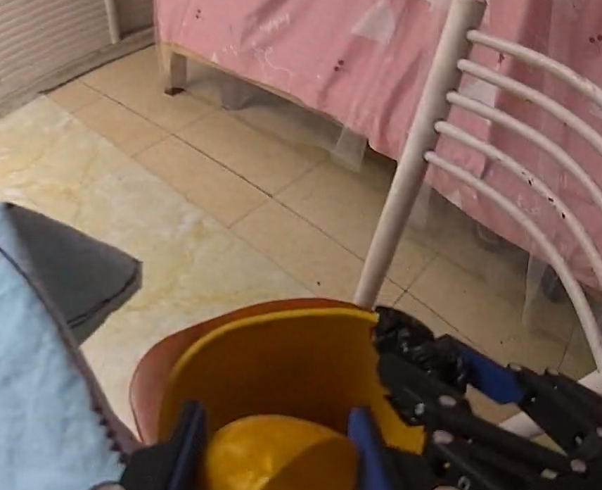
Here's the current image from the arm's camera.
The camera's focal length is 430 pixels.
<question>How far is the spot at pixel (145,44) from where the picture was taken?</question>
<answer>2.077 m.</answer>
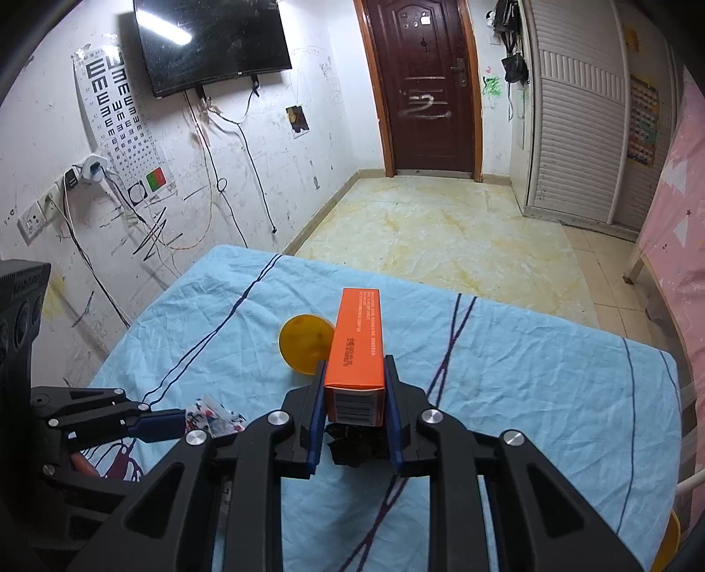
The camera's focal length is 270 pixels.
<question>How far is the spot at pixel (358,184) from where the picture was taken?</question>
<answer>2.376 m.</answer>
